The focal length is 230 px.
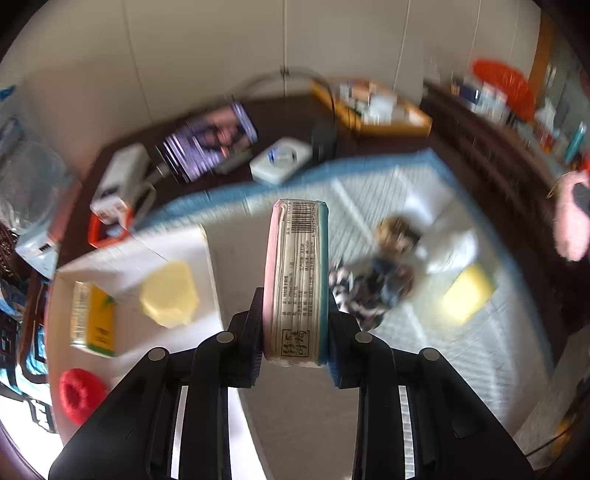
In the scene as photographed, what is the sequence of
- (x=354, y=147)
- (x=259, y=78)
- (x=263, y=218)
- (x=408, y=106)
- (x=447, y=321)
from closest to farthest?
(x=447, y=321) < (x=263, y=218) < (x=354, y=147) < (x=408, y=106) < (x=259, y=78)

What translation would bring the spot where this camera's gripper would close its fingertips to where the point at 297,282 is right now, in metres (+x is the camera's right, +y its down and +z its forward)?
(0.002, -0.018, -0.035)

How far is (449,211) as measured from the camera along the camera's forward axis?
290 millimetres

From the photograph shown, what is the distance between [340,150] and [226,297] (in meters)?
0.296

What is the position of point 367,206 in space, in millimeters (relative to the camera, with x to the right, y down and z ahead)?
(99, -46, 290)

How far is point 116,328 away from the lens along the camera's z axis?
18.8 centimetres

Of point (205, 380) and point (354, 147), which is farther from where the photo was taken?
point (354, 147)

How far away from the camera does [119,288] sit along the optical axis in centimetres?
21.7

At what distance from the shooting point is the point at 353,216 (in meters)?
0.281

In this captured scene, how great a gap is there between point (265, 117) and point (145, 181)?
0.915 ft

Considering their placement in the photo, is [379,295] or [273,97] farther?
[273,97]

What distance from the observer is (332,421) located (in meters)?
0.153

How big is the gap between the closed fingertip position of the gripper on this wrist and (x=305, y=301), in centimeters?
4.1

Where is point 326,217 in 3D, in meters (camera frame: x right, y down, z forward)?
(0.016, -0.012, 0.108)

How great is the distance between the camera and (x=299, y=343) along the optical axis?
0.278 ft

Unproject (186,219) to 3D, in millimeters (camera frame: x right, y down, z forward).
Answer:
(-140, -29, 277)

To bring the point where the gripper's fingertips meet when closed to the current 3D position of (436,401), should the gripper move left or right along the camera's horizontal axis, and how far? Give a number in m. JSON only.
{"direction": "right", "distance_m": 0.043}

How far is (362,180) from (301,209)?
9.65 inches

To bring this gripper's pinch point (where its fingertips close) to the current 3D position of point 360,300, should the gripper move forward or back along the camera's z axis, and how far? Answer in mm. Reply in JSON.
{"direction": "forward", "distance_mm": 52}

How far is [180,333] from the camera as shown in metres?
0.196

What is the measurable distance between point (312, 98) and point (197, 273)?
0.520 m

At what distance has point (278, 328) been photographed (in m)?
0.088

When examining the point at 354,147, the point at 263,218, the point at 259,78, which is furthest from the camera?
the point at 259,78

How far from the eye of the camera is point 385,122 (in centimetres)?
38.5

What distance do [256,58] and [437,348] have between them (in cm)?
69.4

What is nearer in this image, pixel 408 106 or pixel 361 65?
pixel 408 106

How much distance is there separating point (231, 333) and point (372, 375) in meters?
0.054
